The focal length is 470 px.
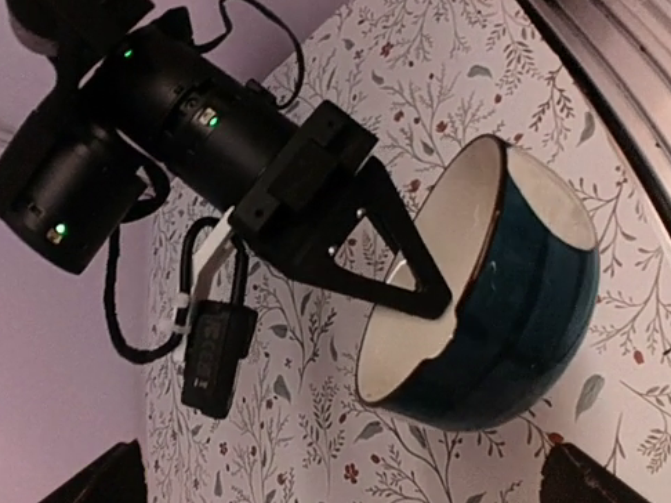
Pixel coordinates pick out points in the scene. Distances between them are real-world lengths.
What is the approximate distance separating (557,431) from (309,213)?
0.658 feet

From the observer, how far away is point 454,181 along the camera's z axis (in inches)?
8.14

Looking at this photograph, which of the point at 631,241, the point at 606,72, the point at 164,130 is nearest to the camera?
the point at 164,130

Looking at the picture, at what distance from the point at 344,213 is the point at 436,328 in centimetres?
7.1

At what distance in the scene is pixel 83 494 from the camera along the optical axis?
71mm

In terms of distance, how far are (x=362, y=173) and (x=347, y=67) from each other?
36.4 cm

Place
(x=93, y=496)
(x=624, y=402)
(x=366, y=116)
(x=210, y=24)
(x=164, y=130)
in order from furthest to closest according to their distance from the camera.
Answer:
1. (x=210, y=24)
2. (x=366, y=116)
3. (x=624, y=402)
4. (x=164, y=130)
5. (x=93, y=496)

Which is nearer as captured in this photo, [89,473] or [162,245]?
[89,473]

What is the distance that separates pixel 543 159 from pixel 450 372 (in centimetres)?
23.7

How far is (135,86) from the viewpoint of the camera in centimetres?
19.6

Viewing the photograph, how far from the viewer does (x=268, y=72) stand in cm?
70.4

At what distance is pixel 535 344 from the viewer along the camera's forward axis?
0.405 feet

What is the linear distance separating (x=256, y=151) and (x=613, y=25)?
28.6 cm

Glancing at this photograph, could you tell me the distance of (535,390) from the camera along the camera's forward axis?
0.13 metres

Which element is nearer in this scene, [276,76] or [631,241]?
[631,241]

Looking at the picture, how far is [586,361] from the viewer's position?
251 mm

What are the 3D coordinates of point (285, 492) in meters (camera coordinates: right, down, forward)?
(-0.048, 0.228, 0.405)

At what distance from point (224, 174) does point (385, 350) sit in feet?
0.36

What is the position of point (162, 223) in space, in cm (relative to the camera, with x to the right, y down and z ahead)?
(-31.2, -5.0, 80.9)

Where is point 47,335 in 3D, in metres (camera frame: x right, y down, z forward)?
(-0.449, 0.133, 0.635)

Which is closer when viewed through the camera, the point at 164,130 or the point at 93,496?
the point at 93,496

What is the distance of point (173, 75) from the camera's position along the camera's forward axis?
0.20 meters

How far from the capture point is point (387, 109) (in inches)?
17.47
